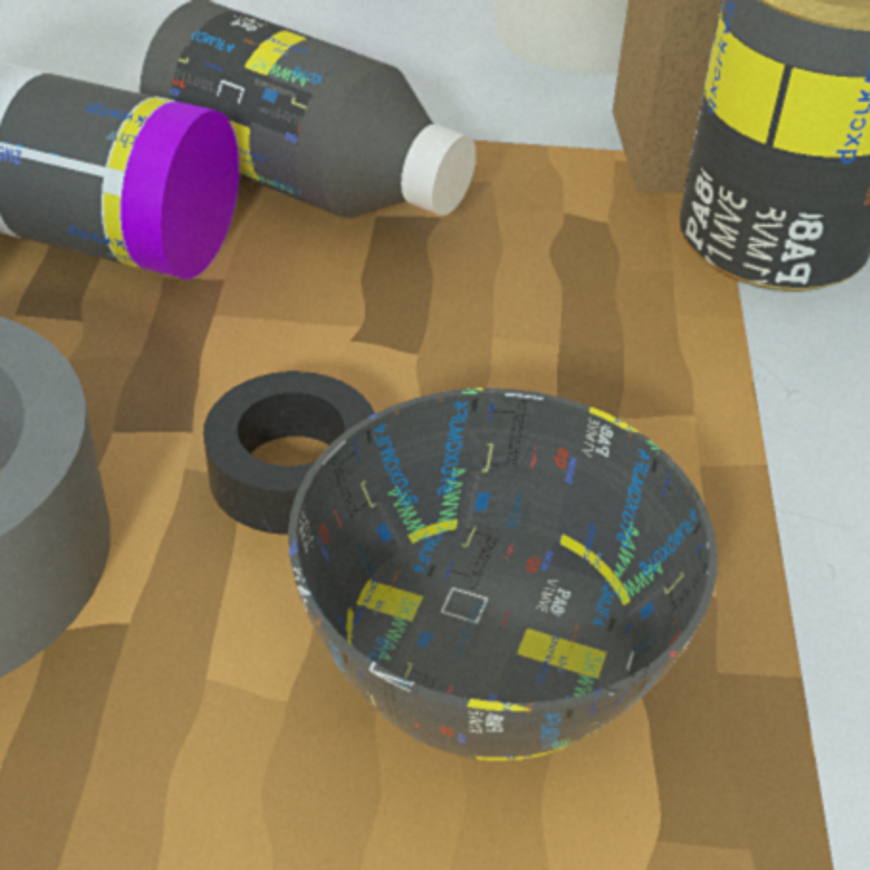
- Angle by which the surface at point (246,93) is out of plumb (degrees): 39°
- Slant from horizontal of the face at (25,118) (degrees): 30°
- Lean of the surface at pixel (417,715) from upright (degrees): 15°
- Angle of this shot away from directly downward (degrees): 46°
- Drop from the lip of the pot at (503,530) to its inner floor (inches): 1.6 in
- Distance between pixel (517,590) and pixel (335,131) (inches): 7.4 in
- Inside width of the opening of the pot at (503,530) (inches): 4.1 in
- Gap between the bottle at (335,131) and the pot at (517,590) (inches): 4.8 in
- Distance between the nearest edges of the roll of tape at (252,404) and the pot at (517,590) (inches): 0.4 in
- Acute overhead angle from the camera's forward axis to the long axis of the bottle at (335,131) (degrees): 59°
